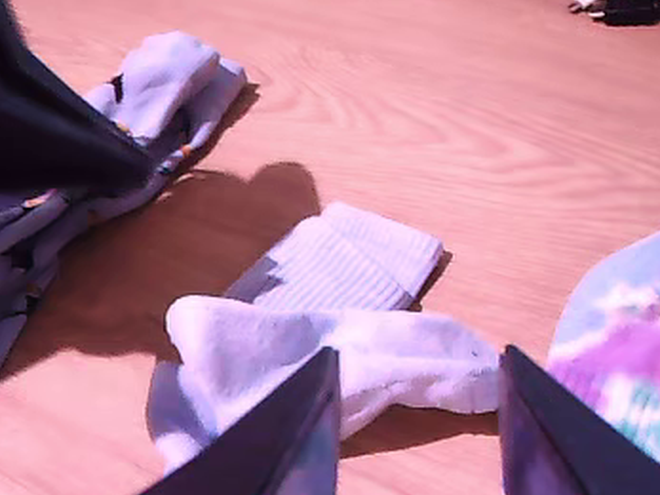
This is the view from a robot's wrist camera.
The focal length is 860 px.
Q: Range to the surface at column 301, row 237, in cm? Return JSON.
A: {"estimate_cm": 43.9}
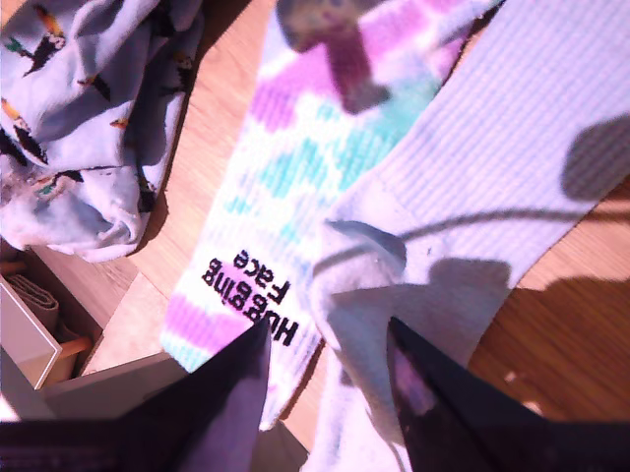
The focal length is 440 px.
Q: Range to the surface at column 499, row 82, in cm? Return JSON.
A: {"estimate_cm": 16.6}
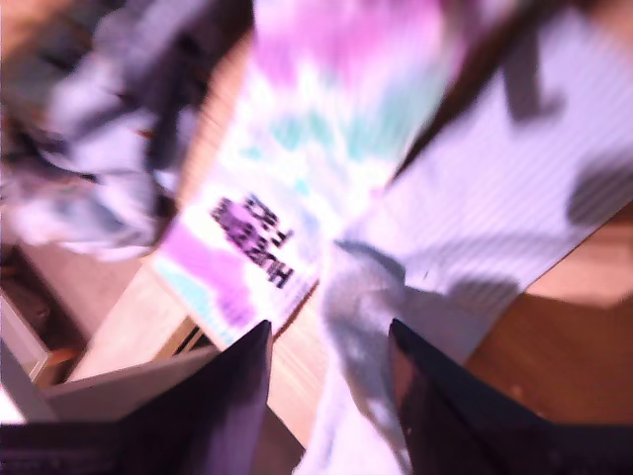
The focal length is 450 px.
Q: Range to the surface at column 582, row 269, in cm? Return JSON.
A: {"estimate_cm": 17.6}
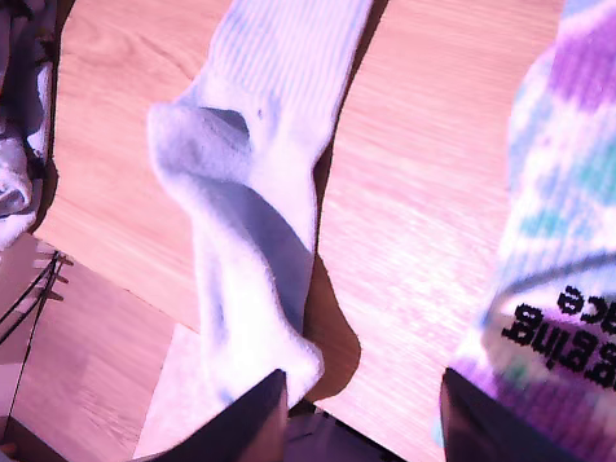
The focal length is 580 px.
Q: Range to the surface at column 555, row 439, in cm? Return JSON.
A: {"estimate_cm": 17.3}
